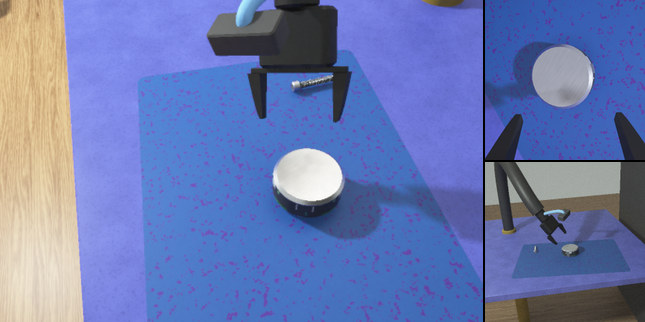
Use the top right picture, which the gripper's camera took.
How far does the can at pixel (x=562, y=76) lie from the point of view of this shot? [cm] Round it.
I'd say 19 centimetres.
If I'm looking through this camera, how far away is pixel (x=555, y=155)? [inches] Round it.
Depth: 10 inches.
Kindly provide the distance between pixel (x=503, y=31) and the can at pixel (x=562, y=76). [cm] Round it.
Estimated: 14 centimetres.
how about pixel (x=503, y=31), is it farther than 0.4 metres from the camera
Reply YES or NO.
NO
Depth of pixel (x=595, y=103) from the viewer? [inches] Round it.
It's about 8 inches away.
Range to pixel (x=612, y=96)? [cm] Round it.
Close to 20 centimetres.
